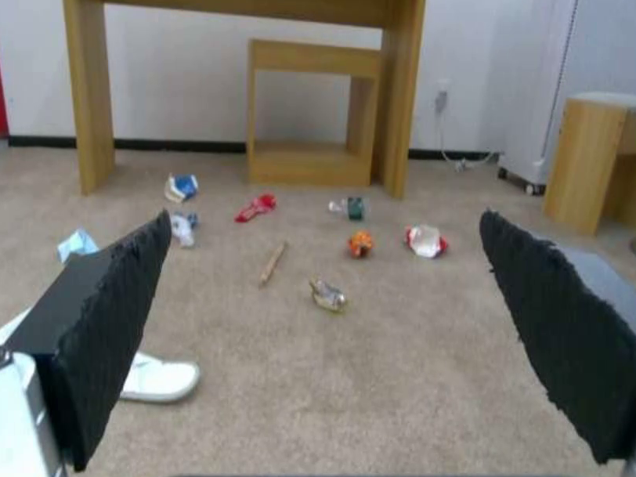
The distance from the camera to the spot at 305,30 is 2.0 m.
The distance from the spot at 373,381 to the spot at 585,341 is 0.7 m.
Seen from the camera, the spot at 373,381 lies at a depth of 0.8 m.
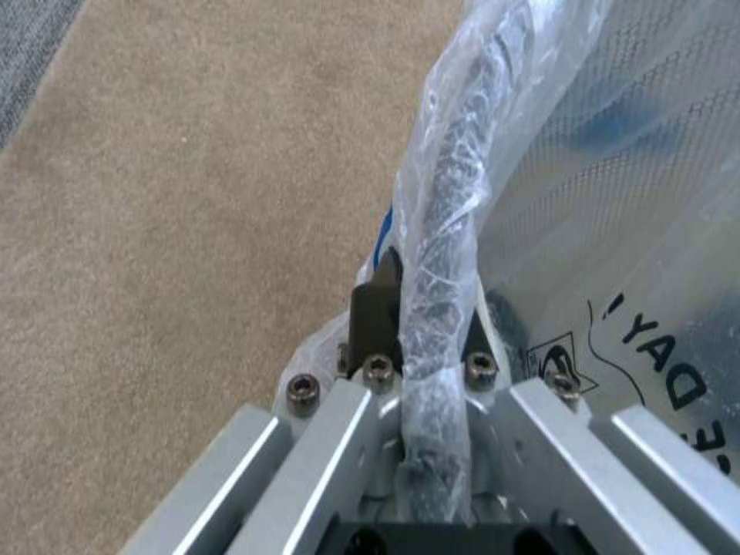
The distance from the camera to the spot at 136,325 is 0.3 m.
The distance from the spot at 348,112 to the spot at 116,26 is 0.3 m.
Seen from the camera, the spot at 19,70 lies at a depth of 0.4 m.
